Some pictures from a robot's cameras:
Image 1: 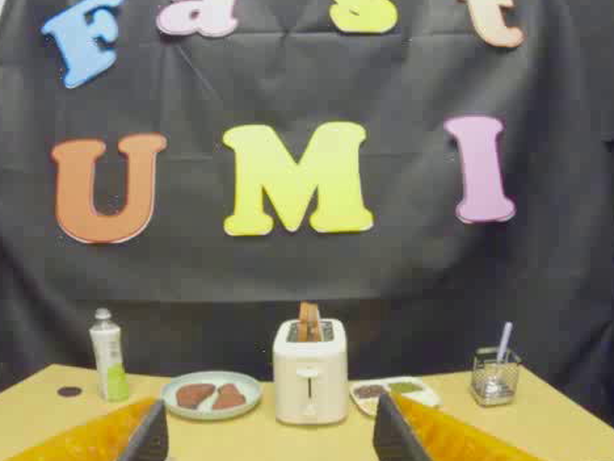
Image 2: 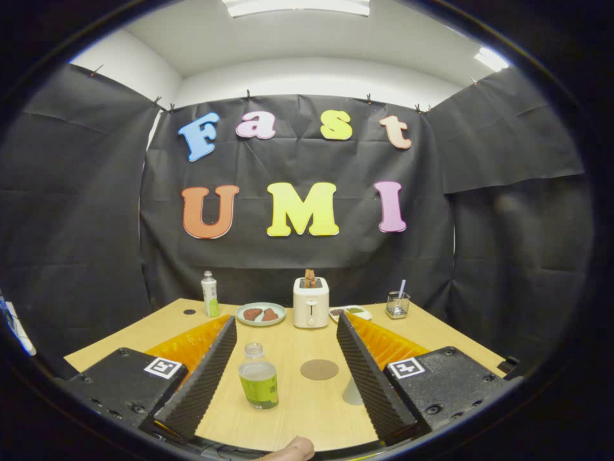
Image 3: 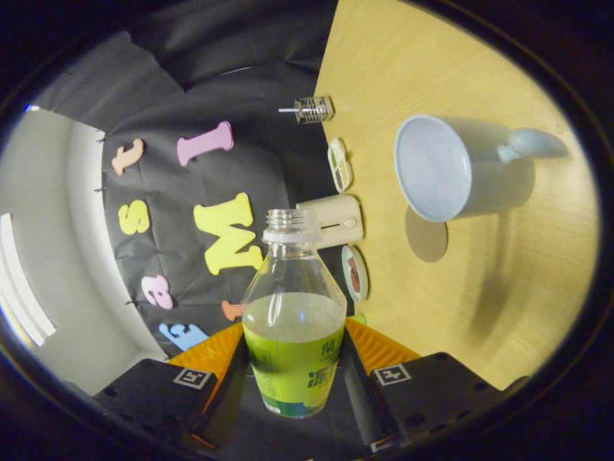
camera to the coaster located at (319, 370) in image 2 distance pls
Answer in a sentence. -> The distance from the camera to the coaster located at (319, 370) in image 2 is 15.9 inches.
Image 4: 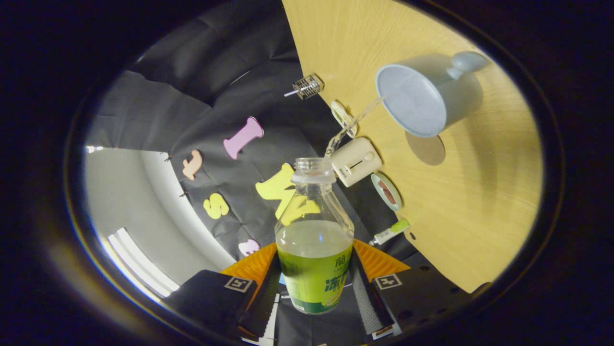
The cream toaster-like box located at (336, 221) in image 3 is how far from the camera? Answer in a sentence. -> The cream toaster-like box located at (336, 221) in image 3 sits 21.4 inches from the camera.
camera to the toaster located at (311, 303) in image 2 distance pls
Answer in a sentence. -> Judging by eye, the toaster located at (311, 303) in image 2 is 26.2 inches from the camera.
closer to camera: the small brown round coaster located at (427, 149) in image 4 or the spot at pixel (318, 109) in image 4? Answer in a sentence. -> The small brown round coaster located at (427, 149) in image 4 and the spot at pixel (318, 109) in image 4 differ in depth, and the closer of them is the small brown round coaster located at (427, 149) in image 4.
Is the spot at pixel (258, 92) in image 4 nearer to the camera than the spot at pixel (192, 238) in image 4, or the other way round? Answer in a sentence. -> Out of the spot at pixel (192, 238) in image 4 and the spot at pixel (258, 92) in image 4, closest to the camera is the spot at pixel (258, 92) in image 4.
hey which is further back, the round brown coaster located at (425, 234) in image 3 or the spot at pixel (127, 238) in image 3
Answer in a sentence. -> When the round brown coaster located at (425, 234) in image 3 and the spot at pixel (127, 238) in image 3 are compared by camera distance, the farther is the spot at pixel (127, 238) in image 3.
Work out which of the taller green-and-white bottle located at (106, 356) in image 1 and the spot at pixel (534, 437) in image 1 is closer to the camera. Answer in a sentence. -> Measured from the camera, the closer of the taller green-and-white bottle located at (106, 356) in image 1 and the spot at pixel (534, 437) in image 1 is the spot at pixel (534, 437) in image 1.
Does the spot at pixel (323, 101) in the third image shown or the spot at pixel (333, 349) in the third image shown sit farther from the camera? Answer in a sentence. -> For the spot at pixel (323, 101) in the third image shown versus the spot at pixel (333, 349) in the third image shown, the deeper object is the spot at pixel (323, 101) in the third image shown.
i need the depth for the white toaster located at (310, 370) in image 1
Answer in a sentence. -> Measured from the camera, the white toaster located at (310, 370) in image 1 is 26.4 inches away.
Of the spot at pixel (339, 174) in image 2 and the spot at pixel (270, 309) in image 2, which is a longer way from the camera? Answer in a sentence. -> Comparing how far the spot at pixel (339, 174) in image 2 and the spot at pixel (270, 309) in image 2 are from the camera, the farther is the spot at pixel (339, 174) in image 2.
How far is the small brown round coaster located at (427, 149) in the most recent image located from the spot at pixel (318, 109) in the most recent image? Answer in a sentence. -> The direct distance between the small brown round coaster located at (427, 149) in the most recent image and the spot at pixel (318, 109) in the most recent image works out to 24.3 inches.
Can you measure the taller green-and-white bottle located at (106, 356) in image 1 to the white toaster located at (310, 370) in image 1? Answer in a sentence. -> The distance separating the taller green-and-white bottle located at (106, 356) in image 1 and the white toaster located at (310, 370) in image 1 is roughly 15.3 inches.
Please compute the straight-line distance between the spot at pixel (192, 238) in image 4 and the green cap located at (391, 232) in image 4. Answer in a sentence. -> The actual distance between the spot at pixel (192, 238) in image 4 and the green cap located at (391, 232) in image 4 is close to 72.7 inches.
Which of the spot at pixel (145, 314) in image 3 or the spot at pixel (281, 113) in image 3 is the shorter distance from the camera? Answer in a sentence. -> Weighing the spot at pixel (145, 314) in image 3 against the spot at pixel (281, 113) in image 3 for camera distance, the nearer is the spot at pixel (281, 113) in image 3.
